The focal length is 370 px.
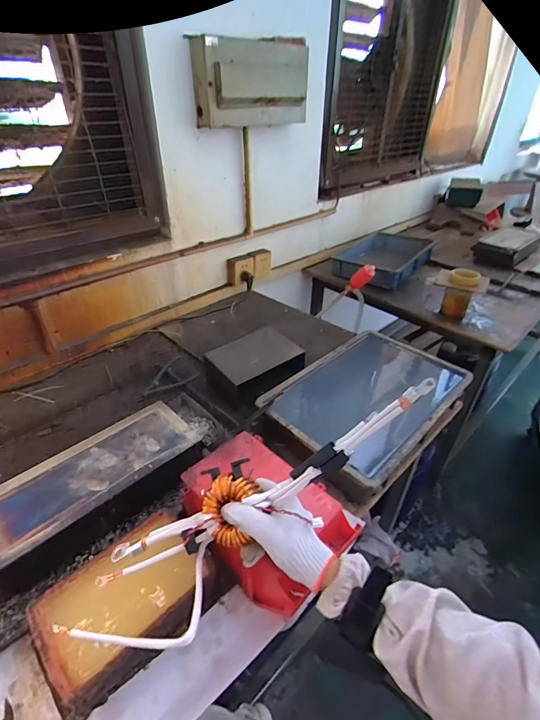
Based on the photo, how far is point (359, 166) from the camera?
5.439 ft

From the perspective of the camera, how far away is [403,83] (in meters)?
1.714

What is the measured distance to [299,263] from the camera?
5.407 ft

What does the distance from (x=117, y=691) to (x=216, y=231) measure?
1.105 metres

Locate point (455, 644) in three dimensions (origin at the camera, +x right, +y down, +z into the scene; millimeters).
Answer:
(164, 251, 330)

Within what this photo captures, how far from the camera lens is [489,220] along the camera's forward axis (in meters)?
2.111

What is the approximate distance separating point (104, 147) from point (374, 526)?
4.671 feet

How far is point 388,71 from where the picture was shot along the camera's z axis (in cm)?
146.5

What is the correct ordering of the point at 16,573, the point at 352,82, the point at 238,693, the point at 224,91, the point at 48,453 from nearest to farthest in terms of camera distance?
1. the point at 16,573
2. the point at 48,453
3. the point at 224,91
4. the point at 238,693
5. the point at 352,82

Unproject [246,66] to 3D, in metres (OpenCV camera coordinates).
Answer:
(-0.060, -0.754, 0.960)

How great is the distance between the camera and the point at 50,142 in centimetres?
102.9

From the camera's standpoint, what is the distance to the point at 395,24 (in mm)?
1404

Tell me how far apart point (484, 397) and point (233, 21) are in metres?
1.909

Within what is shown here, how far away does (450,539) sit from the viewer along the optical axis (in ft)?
4.970

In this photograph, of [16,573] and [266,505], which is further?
[16,573]

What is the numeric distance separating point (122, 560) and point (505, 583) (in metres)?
1.527

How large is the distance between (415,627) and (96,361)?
3.097 feet

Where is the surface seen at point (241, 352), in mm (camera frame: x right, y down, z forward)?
(-70, -18, 925)

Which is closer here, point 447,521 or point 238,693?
point 238,693

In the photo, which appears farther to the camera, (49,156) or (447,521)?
(447,521)

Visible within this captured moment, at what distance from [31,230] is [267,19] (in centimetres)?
84.9

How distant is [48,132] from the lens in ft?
3.311

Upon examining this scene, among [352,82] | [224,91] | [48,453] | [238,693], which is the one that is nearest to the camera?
[48,453]
